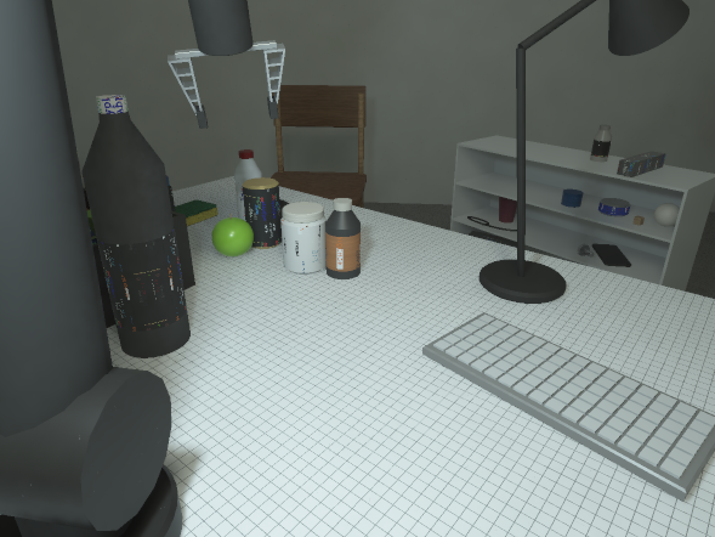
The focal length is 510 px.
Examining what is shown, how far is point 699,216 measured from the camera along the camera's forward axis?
1.44 meters

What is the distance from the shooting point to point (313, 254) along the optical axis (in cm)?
84.8

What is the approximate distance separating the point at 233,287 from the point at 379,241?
0.31 meters

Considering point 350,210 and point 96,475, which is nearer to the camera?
point 96,475

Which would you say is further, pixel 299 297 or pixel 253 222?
pixel 253 222

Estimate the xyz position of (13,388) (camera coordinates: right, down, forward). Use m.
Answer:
(-0.205, 0.071, 0.306)

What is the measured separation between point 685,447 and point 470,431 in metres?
0.20

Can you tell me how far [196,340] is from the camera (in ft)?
2.24

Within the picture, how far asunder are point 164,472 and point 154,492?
2.1 centimetres

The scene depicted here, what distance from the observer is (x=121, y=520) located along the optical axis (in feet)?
1.15

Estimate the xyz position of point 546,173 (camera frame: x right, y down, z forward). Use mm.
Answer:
(679, -342, 1833)

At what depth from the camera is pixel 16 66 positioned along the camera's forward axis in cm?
26.0

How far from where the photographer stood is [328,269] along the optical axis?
855 mm

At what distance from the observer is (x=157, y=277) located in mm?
611

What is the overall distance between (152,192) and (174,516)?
0.34 metres

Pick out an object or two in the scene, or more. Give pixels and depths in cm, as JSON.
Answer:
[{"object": "jar", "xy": [304, 237], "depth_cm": 83.0}, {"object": "bottle", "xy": [342, 241], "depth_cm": 81.8}, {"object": "can", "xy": [262, 212], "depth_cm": 92.9}]

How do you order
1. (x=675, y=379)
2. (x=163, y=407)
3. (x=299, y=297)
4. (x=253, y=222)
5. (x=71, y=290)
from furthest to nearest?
(x=253, y=222), (x=299, y=297), (x=675, y=379), (x=163, y=407), (x=71, y=290)

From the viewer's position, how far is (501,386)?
1.886 ft
